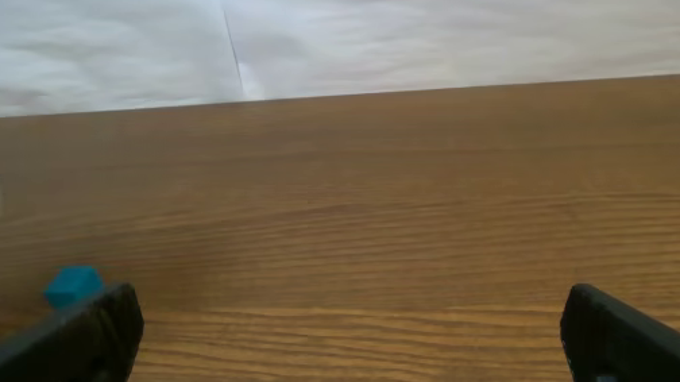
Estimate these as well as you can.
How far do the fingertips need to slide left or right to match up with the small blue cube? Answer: left 21.0cm
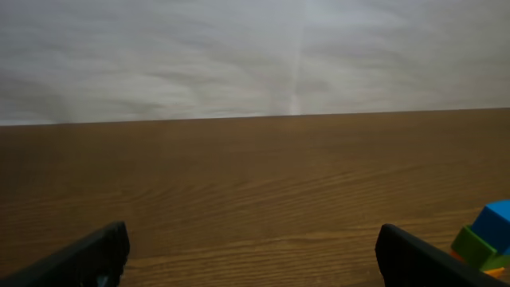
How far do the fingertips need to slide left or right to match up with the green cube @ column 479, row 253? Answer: right 18.6cm
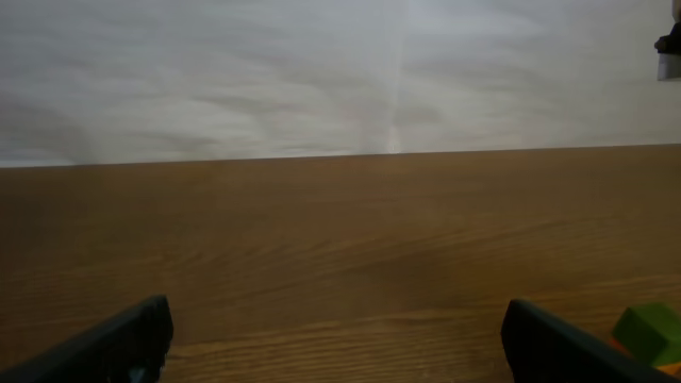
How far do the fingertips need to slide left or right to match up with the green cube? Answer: right 18.9cm
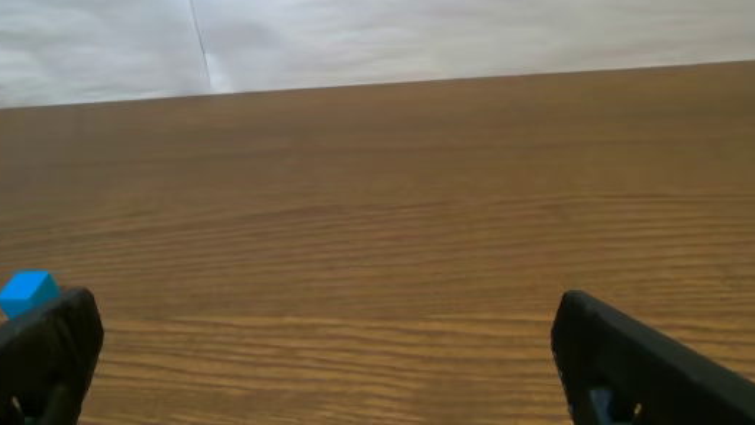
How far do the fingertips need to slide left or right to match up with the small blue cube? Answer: left 21.1cm
